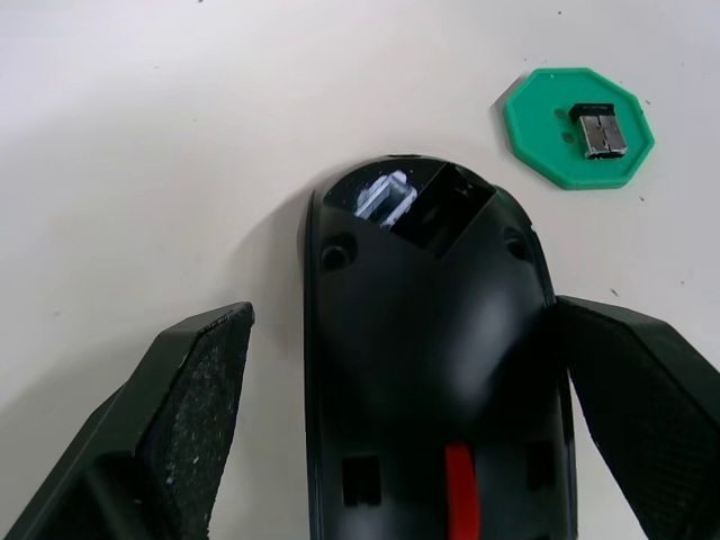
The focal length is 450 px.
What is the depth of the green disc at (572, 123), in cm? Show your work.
Real size ≈ 4.6 cm
Edge pixels: (519, 87), (637, 168)
Size in pixels = √((637 - 519)² + (168 - 87)²) = 143 px
Depth = focal length · real size / size in pixels = 450 · 4.6 / 143 = 14.5 cm
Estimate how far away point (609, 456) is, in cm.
8.2
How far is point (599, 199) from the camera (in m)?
0.139
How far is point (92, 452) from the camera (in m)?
0.055
